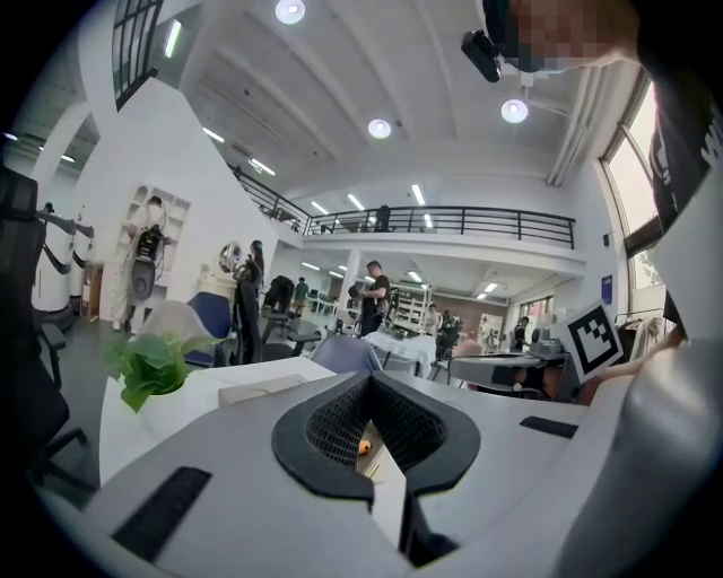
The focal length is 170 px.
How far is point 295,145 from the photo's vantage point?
14.872 ft

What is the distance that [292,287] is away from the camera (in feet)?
9.771

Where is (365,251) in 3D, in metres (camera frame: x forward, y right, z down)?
(4.241, 0.025, -0.896)

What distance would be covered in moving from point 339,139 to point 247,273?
5.721m

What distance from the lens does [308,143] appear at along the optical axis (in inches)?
178.08

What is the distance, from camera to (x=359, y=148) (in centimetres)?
467.9

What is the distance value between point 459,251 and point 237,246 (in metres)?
4.260

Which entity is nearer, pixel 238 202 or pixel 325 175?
pixel 238 202

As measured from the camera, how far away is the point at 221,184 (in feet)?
7.143

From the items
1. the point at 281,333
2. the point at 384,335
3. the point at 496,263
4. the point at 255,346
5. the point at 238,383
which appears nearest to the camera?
the point at 238,383

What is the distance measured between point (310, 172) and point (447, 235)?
5742mm

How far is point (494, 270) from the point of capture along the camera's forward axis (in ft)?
12.869

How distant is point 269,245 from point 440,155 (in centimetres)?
498.9

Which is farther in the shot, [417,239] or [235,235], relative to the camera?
[417,239]

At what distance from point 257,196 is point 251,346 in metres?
4.917

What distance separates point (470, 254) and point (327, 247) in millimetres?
3661

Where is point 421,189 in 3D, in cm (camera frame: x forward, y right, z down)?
(522.7, 196.9, -335.3)

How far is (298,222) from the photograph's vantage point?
5487 millimetres

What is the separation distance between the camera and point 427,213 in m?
3.866

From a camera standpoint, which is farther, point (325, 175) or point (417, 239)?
point (325, 175)

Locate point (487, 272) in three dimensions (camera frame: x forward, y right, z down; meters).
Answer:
(4.026, 3.322, -0.377)

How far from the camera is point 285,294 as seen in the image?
9.630 feet

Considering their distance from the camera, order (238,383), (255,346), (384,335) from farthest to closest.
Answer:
(384,335)
(255,346)
(238,383)
